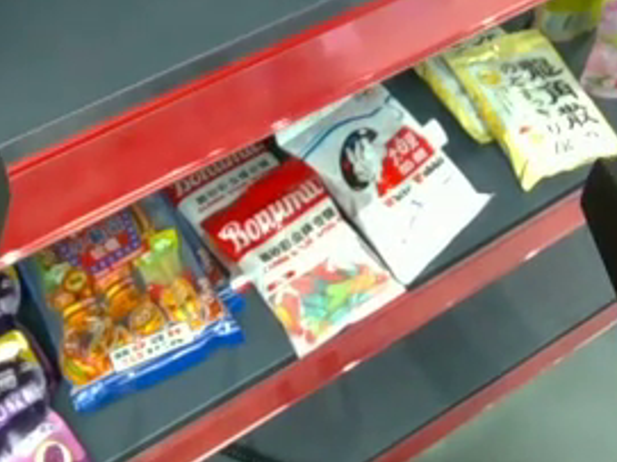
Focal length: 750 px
1. Give me the range from the camera to the spot at pixel (39, 94).
~32.2 centimetres
2. The spot at pixel (135, 130) nearer to the lens than the spot at pixel (483, 322)? True or false?
True
3. How much extra distance from the camera does the spot at pixel (554, 308) have compared with the spot at pixel (422, 271)?
~45.3 centimetres
4. For this image, determine the depth of the spot at pixel (301, 451).
~106.1 centimetres
5. Has the spot at pixel (12, 19) got more than 28 centimetres of space between it and the camera? True or false?
True
6. Calculate the distance from the spot at pixel (12, 19) to the spot at pixel (422, 271).
~50.1 centimetres
